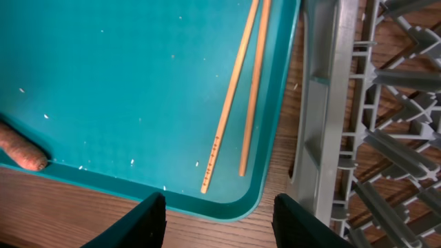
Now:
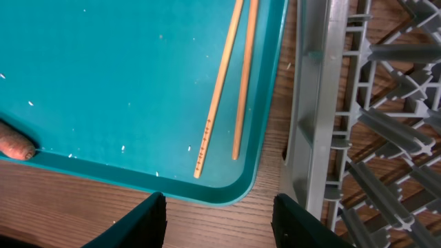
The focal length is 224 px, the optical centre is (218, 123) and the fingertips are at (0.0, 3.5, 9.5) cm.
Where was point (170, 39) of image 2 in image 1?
[181, 59]
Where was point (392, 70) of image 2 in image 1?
[397, 93]
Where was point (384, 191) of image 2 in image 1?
[390, 213]
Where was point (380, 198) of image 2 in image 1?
[386, 219]
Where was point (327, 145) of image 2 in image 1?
[334, 163]
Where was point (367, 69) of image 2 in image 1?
[372, 91]
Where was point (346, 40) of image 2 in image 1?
[352, 64]
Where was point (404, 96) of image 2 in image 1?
[409, 119]
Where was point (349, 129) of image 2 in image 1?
[354, 149]
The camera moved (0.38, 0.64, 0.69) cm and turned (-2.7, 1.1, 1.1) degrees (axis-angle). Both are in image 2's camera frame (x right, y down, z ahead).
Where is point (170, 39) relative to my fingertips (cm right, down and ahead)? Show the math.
In image 1: (181, 59)
Lens distortion: small
Corrected for the turn = (181, 59) rotated by (2.7, -1.1, -1.1) degrees = (175, 48)
Parallax in y = 48 - 39 = 9 px, too small to triangulate
Depth: about 22.4 cm
Right of the camera = (x - centre x) * depth / focal length = (170 - 218) * 22.4 / 224 = -4.8 cm
Down from the camera = (y - centre y) * depth / focal length = (39 - 123) * 22.4 / 224 = -8.4 cm
Offset = (right, down, depth) - fingertips = (-4.8, -8.4, 22.4) - (0.0, 3.5, 9.5) = (-4.8, -11.9, 12.9) cm
If I closed now, would that point be between the fingertips? no
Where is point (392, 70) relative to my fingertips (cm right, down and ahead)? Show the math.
In image 1: (397, 93)
Lens distortion: small
Corrected for the turn = (397, 93) rotated by (2.7, -1.1, -1.1) degrees = (391, 79)
Parallax in y = 79 - 70 = 9 px, too small to triangulate
Depth: about 18.3 cm
Right of the camera: about 14.4 cm
Down from the camera: about -4.3 cm
Offset = (right, down, depth) - fingertips = (14.4, -4.3, 18.3) - (0.0, 3.5, 9.5) = (14.4, -7.8, 8.8) cm
If I closed now, would that point be between the fingertips? no
